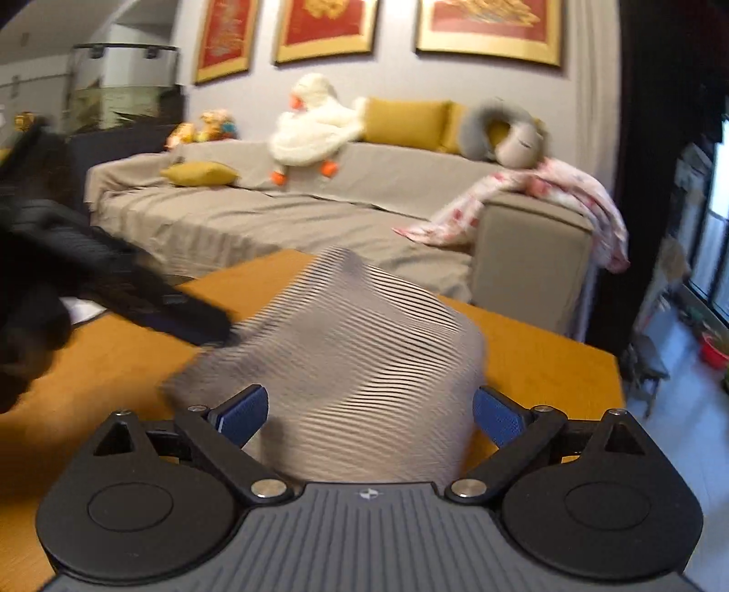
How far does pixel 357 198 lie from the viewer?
4.640 feet

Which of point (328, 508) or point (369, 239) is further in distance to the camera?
point (369, 239)

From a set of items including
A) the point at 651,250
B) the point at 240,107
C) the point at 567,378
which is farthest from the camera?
the point at 240,107

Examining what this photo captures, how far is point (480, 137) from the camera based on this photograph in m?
1.137

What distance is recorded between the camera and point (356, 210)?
1.231 metres

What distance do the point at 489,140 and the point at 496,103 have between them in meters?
0.167

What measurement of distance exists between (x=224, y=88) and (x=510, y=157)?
6.521 ft

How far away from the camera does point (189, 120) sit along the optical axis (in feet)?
6.927

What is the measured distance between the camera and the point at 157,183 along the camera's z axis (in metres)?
1.691

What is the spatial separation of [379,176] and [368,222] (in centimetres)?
40.1

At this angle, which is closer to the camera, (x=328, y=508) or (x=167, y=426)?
(x=328, y=508)

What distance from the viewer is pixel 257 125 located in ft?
6.026

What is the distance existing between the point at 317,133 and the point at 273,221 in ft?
2.199

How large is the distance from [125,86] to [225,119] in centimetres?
107.9

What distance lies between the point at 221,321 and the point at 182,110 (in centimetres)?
288.9

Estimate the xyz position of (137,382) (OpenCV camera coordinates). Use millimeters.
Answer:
(-201, 64, 240)

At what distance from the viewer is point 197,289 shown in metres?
0.408

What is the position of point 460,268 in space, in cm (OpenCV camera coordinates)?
(21.6, -9.5, 78.1)

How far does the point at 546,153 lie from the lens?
1.186 m

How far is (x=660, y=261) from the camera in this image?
37.87 inches

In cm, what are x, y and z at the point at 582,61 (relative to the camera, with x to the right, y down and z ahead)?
(71.8, -83.3, 73.8)

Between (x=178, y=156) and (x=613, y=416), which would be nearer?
(x=613, y=416)

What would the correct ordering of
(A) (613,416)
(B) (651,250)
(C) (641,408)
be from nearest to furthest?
(A) (613,416)
(B) (651,250)
(C) (641,408)
